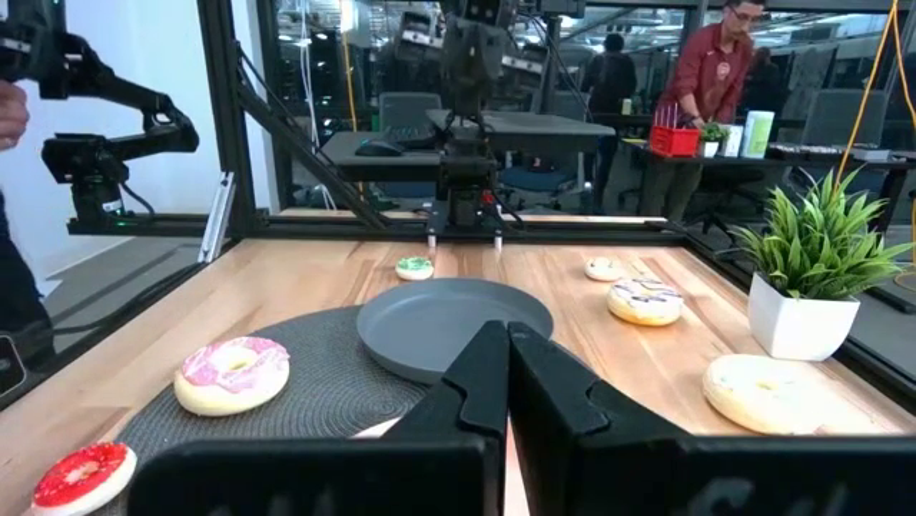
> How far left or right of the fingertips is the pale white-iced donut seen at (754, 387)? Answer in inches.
I'd say 8.6 in right.
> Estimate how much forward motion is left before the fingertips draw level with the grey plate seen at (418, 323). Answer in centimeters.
Looks like 33.7 cm.
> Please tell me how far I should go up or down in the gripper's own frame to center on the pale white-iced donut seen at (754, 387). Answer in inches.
Go 6.6 in down.
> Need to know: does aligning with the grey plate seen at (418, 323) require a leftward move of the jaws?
yes
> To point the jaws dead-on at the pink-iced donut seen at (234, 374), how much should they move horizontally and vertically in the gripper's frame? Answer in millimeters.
Shift 189 mm left and 153 mm down.
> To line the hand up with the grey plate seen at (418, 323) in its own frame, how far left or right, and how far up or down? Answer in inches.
Move 2.3 in left and 7.0 in down.
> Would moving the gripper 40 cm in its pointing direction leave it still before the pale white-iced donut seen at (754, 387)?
no
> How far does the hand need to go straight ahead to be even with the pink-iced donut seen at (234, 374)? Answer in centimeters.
20.7 cm along the approach axis.
